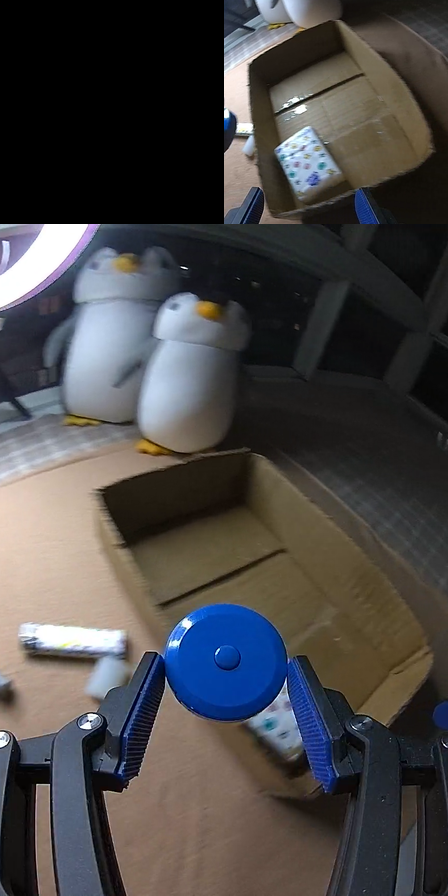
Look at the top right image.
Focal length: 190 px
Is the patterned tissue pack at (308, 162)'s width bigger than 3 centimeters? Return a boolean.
True
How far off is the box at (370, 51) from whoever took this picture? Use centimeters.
The camera is 21.6 centimeters from the box at (370, 51).
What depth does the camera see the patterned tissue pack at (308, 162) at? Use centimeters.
Depth: 20.7 centimeters.
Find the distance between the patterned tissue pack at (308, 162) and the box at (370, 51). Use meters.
They're about 0.159 meters apart.
